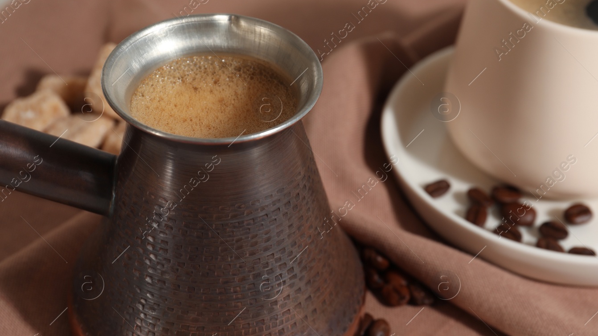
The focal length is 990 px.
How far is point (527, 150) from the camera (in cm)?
40.1
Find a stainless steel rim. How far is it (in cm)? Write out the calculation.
Pixel: (176, 50)
Opposite edges: (103, 67), (319, 65)
Span in the image = √((319 − 103)² + (67 − 65)²) = 216 px
Actual span ≈ 6.7 cm
Depth = focal length × actual span ÷ span in the image = 990 × 6.7 ÷ 216 = 30.7 cm
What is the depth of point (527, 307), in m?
0.375
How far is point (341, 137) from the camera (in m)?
0.439
